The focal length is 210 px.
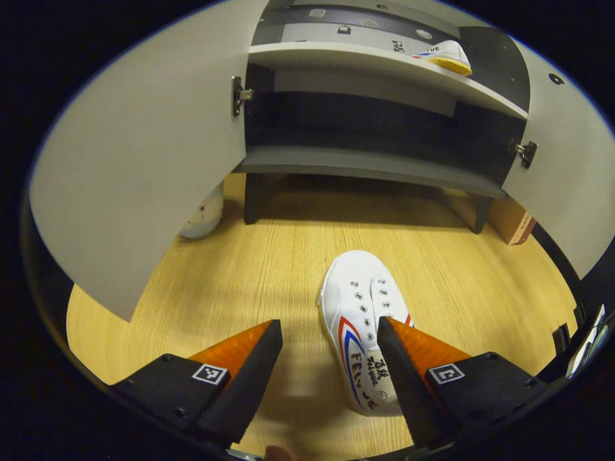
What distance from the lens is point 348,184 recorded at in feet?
1.51

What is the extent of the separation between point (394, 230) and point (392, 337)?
10.30 inches

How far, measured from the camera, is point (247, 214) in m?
0.34

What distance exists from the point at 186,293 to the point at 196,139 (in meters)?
0.22

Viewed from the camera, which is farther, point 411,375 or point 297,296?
point 297,296

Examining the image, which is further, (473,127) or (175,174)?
(473,127)

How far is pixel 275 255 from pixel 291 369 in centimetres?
18.1

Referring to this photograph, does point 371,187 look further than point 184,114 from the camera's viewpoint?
Yes

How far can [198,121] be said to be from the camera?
14.2 cm

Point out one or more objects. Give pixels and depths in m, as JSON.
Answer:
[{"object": "wooden floor", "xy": [227, 274], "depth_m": 0.268}, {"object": "shoe cabinet", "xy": [368, 159], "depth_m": 0.294}]

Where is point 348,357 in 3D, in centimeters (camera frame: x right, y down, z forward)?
(3.5, 13.6, 15.5)

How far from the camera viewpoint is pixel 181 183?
147mm

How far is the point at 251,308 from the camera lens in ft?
0.75

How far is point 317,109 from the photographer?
40.2 cm

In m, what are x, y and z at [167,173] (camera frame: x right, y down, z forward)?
(-0.110, -0.050, 0.126)

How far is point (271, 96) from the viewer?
0.38 meters

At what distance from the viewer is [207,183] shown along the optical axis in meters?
0.19

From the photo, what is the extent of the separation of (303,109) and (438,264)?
46.2 cm
